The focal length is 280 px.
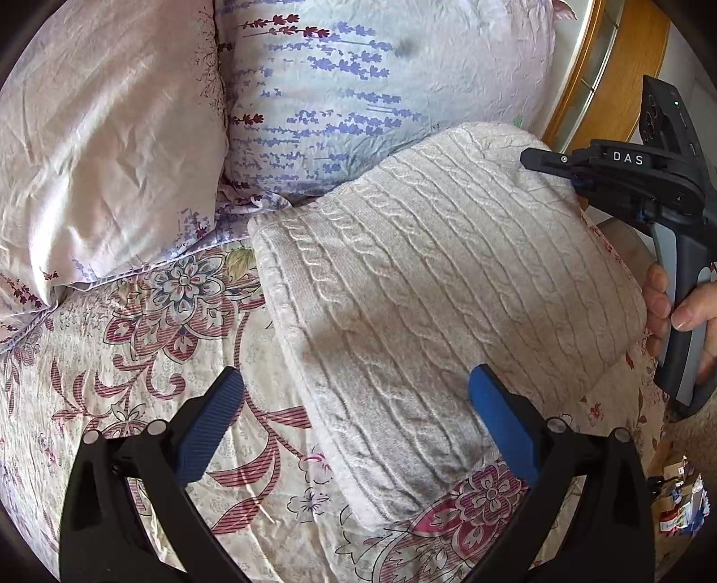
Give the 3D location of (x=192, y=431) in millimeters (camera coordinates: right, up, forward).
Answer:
(-49, -42, 64)

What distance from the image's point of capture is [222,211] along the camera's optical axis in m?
0.21

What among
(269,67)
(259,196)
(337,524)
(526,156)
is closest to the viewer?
(337,524)

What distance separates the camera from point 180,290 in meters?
0.19

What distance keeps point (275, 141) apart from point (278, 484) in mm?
240

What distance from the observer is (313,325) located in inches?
5.50

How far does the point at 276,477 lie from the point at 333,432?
0.193ft

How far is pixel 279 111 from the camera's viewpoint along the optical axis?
17.0 centimetres

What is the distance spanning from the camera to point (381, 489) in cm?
9.4

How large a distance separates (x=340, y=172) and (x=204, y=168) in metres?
0.12

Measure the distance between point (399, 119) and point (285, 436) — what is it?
24.9cm

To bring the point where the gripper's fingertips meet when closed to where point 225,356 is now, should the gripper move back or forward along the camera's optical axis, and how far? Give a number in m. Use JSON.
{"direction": "forward", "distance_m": 0.033}

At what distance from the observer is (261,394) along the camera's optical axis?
0.15 meters

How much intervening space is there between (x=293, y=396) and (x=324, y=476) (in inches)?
2.08

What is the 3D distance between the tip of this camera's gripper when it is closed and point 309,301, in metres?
0.04

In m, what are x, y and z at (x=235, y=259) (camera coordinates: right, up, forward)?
(-0.100, 0.026, 0.209)

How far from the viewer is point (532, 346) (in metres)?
0.13

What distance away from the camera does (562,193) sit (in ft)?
0.52

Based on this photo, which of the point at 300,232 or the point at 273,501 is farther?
the point at 300,232

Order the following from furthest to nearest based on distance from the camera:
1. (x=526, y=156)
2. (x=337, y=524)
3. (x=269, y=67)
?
(x=526, y=156) → (x=269, y=67) → (x=337, y=524)

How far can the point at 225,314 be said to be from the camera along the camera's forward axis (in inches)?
7.13

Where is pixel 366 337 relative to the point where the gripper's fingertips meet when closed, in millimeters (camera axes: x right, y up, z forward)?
(5, 13, 3)

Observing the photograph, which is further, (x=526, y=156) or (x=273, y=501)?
(x=526, y=156)

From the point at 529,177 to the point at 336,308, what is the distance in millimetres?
177

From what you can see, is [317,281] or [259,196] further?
[259,196]

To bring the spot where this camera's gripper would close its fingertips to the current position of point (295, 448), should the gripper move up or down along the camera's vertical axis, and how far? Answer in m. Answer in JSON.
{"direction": "down", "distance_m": 0.056}

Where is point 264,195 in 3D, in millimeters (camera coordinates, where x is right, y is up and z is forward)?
(-81, 84, 220)
